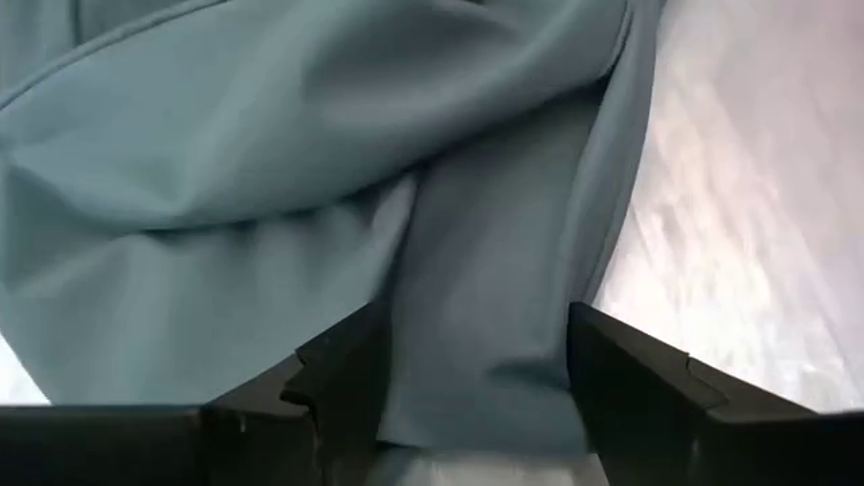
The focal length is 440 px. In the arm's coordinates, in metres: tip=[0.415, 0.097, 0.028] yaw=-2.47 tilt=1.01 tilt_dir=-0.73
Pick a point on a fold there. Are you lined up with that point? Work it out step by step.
Fold there: at (486, 270)
Spot straight below the gripper: (481, 332)
Error right in the image ≈ 0.003 m
Error up in the image ≈ 0.017 m
Image right, in the arm's axes = (cos(yaw), sin(yaw)) = (cos(-2.47), sin(-2.47)) = (-0.783, -0.622)
Image up, in the arm's axes = (-sin(yaw), cos(yaw)) = (0.622, -0.783)
Move = error right × image right + error up × image up = 0.003 × (-0.783, -0.622) + 0.017 × (0.622, -0.783) = (0.008, -0.015) m
Goal = tip + move = (0.415, 0.097) + (0.008, -0.015) = (0.423, 0.082) m
Distance to move = √(0.008² + (-0.015)²) = 0.017 m
Lined up (within 0.02 m)? 0.017 < 0.02, so yes
